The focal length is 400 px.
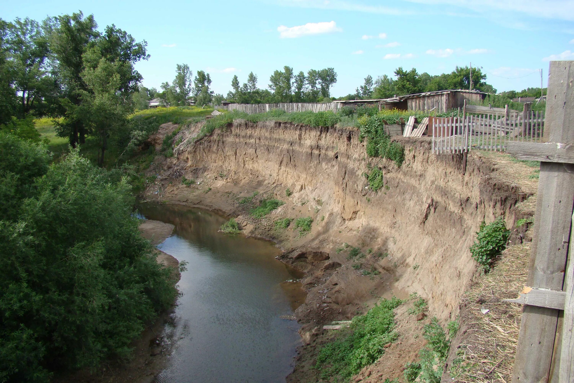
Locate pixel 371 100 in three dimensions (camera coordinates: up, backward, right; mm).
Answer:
(6679, -28953, 6160)

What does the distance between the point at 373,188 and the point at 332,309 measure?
7503mm

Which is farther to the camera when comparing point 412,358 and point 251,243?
point 251,243

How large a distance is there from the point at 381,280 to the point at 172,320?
30.3 feet

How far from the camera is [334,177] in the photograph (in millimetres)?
25578

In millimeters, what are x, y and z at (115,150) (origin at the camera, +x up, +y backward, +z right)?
(4588, -44188, -19177)

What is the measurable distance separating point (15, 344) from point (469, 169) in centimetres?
1478

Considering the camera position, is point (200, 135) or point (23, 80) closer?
point (23, 80)

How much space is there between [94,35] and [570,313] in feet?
162

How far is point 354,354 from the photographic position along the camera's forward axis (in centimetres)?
1272

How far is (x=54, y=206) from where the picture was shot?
464 inches

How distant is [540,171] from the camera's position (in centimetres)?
468

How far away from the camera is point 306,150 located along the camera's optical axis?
95.8ft

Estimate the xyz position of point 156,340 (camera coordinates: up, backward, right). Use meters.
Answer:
(-5.86, -15.52, -5.12)

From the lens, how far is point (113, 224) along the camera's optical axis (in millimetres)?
14594

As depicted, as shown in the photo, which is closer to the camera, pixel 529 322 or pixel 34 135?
pixel 529 322

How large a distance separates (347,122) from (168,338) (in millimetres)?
15877

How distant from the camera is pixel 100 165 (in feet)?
138

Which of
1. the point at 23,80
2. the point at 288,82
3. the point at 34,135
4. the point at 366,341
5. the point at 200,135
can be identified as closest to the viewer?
the point at 366,341

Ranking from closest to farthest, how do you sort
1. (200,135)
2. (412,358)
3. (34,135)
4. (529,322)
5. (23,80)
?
(529,322) → (412,358) → (34,135) → (23,80) → (200,135)

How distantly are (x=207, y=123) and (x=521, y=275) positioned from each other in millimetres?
37147

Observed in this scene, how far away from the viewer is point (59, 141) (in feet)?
149

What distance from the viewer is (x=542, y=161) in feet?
15.5
